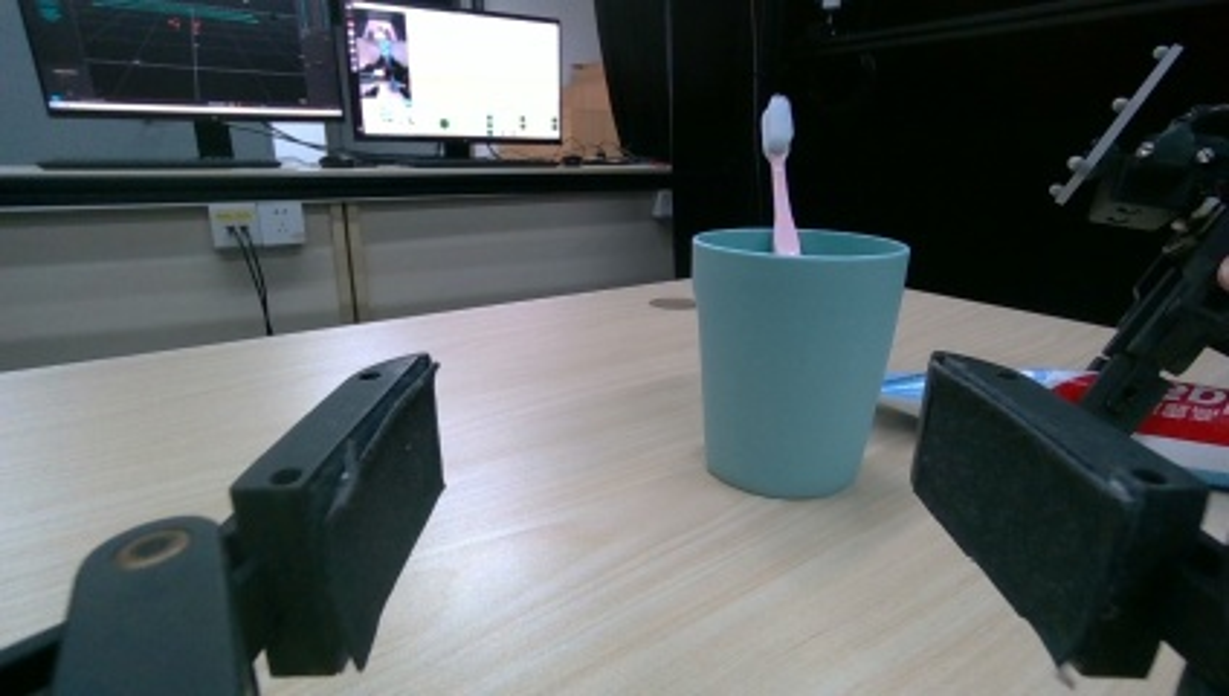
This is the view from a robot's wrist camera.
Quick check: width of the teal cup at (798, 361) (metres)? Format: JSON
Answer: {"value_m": 0.071}
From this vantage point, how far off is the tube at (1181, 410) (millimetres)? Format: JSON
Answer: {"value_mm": 268}
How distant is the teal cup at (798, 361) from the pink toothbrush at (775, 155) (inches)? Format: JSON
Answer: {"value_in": 4.8}
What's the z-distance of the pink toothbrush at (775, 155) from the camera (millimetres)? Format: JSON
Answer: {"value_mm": 305}
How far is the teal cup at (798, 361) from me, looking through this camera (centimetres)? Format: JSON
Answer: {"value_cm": 23.5}
